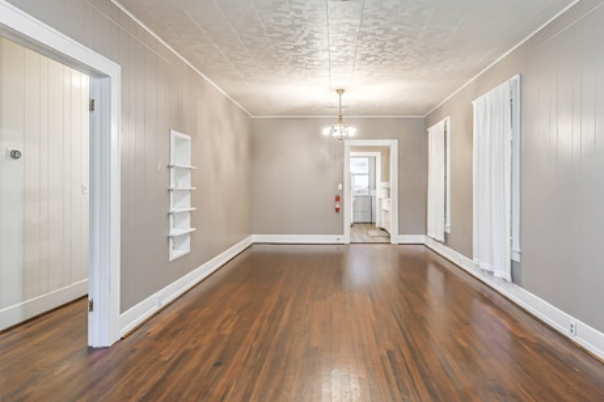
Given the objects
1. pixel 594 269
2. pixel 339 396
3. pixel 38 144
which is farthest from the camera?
pixel 38 144

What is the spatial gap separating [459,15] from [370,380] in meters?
2.99

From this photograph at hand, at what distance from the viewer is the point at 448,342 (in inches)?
114

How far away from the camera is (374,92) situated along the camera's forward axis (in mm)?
5609

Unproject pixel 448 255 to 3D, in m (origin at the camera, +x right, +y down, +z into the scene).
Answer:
(2.50, 0.92, 6.01)

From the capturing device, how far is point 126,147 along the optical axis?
3.18m

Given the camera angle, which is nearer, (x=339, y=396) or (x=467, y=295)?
(x=339, y=396)

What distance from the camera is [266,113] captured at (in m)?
7.44

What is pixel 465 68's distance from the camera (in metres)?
4.42

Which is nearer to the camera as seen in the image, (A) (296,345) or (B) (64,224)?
(A) (296,345)

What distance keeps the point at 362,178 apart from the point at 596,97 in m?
9.72

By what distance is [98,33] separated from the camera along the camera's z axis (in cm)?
279

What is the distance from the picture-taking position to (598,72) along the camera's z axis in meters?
2.51

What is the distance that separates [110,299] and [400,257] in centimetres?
468

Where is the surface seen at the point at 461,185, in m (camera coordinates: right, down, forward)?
(2.46, -0.24, 5.39)

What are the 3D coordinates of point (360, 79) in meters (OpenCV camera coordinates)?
(0.83, -1.69, 4.92)

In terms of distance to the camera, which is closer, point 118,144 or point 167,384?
point 167,384

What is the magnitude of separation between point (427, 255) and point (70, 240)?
536 centimetres

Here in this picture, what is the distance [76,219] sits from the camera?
4.22 metres

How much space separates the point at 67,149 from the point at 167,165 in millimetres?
1106

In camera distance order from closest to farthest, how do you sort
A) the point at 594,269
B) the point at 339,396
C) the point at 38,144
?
the point at 339,396 → the point at 594,269 → the point at 38,144

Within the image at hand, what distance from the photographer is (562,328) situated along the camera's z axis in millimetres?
2954

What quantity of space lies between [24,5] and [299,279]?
3.87m
